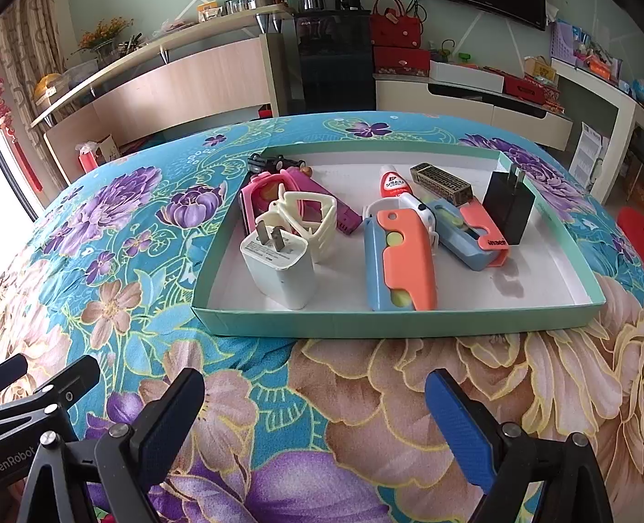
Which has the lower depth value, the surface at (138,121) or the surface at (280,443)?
Looking at the surface at (138,121) and the surface at (280,443), what sits nearer the lens is the surface at (280,443).
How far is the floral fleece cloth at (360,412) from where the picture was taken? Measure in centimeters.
Relative to the camera, the floral fleece cloth at (360,412) sits at a depth of 13.4 cm.
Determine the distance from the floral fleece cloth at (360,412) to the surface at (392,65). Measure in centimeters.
A straight line from the floral fleece cloth at (360,412) to the surface at (392,65) would be 160.2 cm long.
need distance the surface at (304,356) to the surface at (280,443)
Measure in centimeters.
The segment joining the surface at (304,356) and the surface at (280,443) has a length of 5.5 cm.
